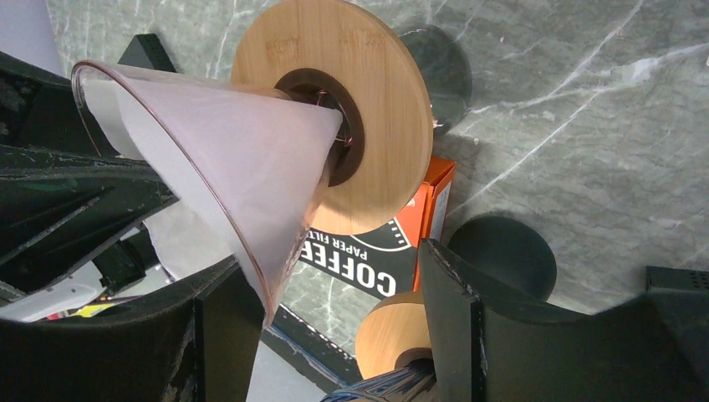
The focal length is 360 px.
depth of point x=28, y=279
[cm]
14.5cm.

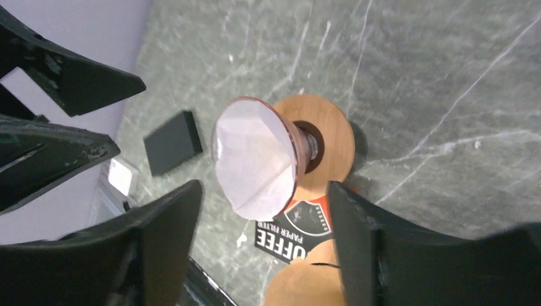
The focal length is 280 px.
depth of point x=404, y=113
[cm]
38.5cm.

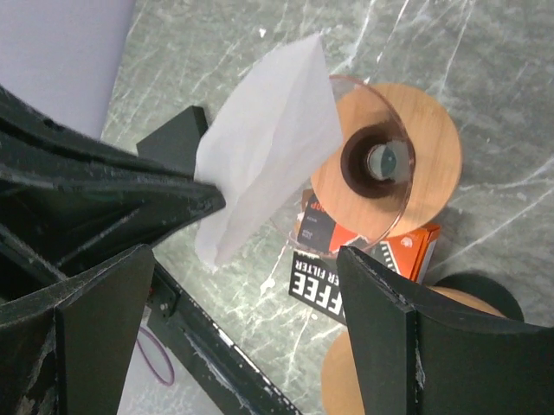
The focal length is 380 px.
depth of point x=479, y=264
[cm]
39.0cm.

